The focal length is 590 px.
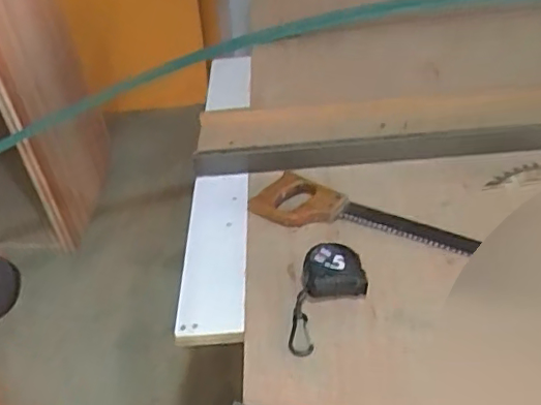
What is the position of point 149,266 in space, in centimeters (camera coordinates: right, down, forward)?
(-41.1, 21.6, 201.8)

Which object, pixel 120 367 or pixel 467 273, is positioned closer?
pixel 467 273

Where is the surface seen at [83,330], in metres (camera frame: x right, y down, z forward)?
(-0.604, 0.412, 1.918)

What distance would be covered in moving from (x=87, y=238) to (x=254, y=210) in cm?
141.7

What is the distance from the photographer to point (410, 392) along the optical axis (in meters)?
0.607

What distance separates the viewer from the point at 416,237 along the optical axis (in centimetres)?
77.7

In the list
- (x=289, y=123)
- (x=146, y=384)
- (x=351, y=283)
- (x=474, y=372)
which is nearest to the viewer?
(x=474, y=372)

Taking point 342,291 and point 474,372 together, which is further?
point 342,291

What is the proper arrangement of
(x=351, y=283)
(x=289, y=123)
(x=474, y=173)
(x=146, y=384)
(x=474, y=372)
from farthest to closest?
(x=146, y=384), (x=289, y=123), (x=474, y=173), (x=351, y=283), (x=474, y=372)

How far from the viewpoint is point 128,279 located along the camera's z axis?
2005mm

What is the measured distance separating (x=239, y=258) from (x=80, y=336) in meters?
1.295

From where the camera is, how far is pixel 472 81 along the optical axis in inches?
48.33

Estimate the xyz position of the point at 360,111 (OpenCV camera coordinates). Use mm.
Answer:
(141, -144, 925)

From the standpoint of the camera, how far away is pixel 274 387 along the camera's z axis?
63.0 centimetres

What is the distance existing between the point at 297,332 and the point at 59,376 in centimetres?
133.8

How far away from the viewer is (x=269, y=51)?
54.37 inches

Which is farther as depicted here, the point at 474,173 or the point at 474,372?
the point at 474,173

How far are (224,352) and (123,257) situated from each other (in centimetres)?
52.4

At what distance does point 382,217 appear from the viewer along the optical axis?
2.625ft

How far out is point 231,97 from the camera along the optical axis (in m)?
1.397

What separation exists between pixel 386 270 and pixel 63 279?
152.3cm

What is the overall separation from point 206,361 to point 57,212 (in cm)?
71.8

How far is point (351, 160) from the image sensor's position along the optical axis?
89.3cm
